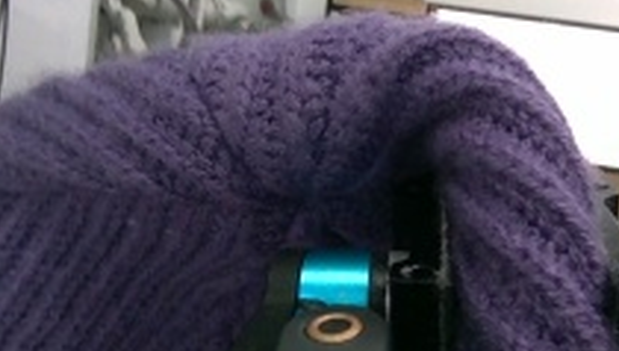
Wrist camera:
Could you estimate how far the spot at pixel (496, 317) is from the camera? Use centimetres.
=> 8 cm
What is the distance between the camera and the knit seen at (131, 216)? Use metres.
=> 0.10 m
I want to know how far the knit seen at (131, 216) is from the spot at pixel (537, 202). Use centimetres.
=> 6 cm
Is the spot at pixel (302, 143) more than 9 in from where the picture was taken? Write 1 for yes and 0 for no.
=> 0
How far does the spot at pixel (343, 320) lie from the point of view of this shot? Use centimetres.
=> 8 cm
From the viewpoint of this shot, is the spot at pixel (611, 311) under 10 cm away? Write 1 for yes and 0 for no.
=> 1
